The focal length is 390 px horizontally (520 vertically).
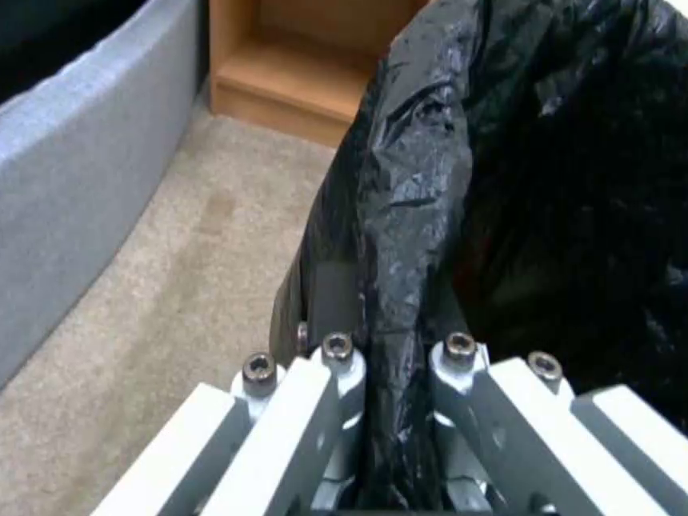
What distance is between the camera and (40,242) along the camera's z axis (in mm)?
392

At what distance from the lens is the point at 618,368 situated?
0.217m

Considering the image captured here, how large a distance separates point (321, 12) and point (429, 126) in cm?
95.2

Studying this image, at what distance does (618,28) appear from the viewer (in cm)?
16.2

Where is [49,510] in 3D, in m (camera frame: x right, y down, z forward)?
(-0.263, 0.169, 0.342)

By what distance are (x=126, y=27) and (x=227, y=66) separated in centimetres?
27.6

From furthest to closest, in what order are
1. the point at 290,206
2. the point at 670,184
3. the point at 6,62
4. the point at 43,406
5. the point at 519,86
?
1. the point at 290,206
2. the point at 43,406
3. the point at 6,62
4. the point at 670,184
5. the point at 519,86

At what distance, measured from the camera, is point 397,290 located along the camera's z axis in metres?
0.096

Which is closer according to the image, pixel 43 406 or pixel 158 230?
pixel 43 406

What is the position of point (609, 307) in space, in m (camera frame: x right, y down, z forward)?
(0.149, 0.021, 0.221)

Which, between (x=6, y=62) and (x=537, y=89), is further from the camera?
(x=6, y=62)

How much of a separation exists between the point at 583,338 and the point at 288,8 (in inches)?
36.78

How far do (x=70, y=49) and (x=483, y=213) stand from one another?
0.479 meters

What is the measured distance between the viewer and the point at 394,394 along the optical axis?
0.087 meters

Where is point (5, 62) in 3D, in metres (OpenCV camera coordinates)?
(-0.318, -0.138, 0.358)

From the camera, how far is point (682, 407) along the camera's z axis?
20.0cm

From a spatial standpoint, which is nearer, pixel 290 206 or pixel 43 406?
pixel 43 406

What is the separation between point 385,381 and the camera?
0.089 meters

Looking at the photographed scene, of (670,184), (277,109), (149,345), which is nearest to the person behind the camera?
(670,184)

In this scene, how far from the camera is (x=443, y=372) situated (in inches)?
3.46

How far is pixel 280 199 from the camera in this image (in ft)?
2.231

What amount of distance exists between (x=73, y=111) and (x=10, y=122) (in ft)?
0.183
